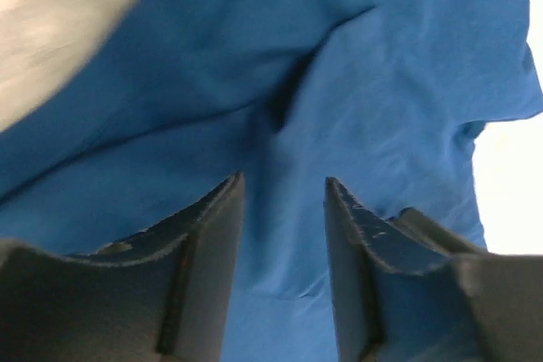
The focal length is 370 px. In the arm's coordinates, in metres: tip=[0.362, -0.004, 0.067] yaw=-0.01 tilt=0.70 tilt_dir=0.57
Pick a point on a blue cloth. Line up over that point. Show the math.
Blue cloth: pixel (300, 49)
Spot straight below the gripper: (226, 130)
Offset right in the picture ≈ 0.044 m
Offset up in the picture ≈ 0.036 m
Picture right, in the arm's axes = (cos(yaw), sin(yaw)) = (cos(-0.01), sin(-0.01)) = (1.000, -0.010)
Picture up, in the arm's axes = (-sin(yaw), cos(yaw)) = (0.010, 1.000)
Move = offset right × picture right + offset up × picture up = 0.044 × (1.000, -0.010) + 0.036 × (0.010, 1.000) = (0.044, 0.036) m
Goal = tip + move = (0.362, -0.004) + (0.044, 0.036) = (0.406, 0.032) m
Distance to move = √(0.044² + 0.036²) = 0.057 m
Lined up already (within 0.02 m)? 0.057 ≥ 0.02, so no
